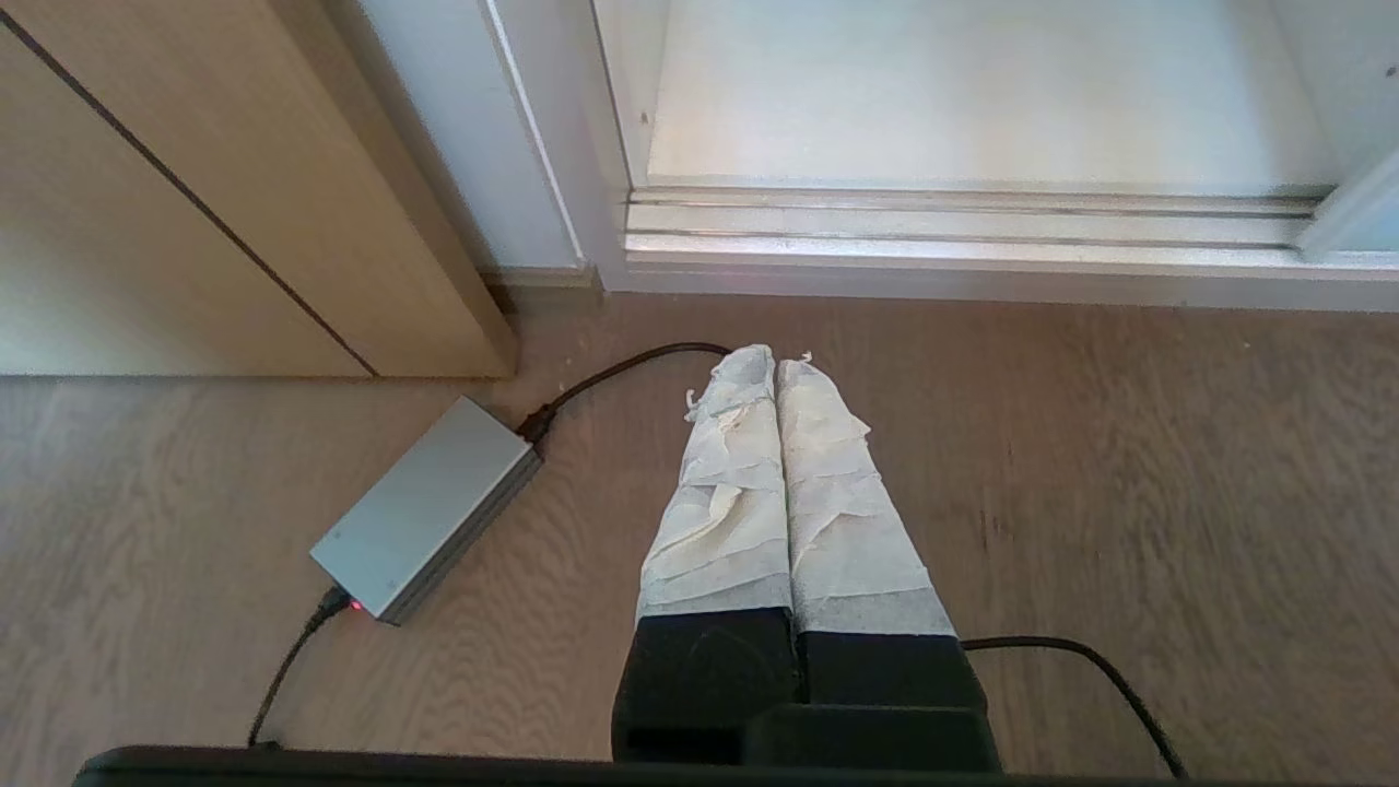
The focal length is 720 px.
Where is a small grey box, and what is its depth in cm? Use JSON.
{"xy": [400, 537], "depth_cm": 67.8}
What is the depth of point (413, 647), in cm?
68.8
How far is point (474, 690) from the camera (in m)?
0.669
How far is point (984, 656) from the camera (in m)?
0.666
